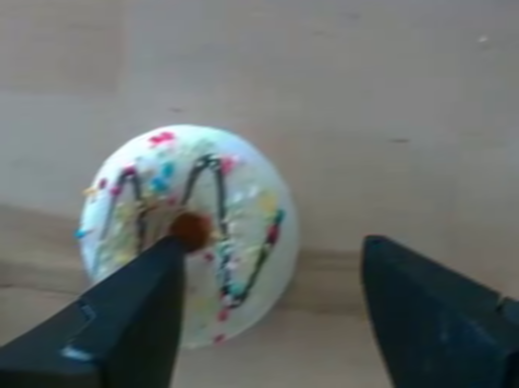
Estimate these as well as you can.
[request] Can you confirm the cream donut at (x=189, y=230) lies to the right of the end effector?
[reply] No.
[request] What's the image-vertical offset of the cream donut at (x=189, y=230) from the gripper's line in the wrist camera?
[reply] 5 mm up.
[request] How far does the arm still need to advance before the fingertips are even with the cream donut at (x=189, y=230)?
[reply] 7 mm.
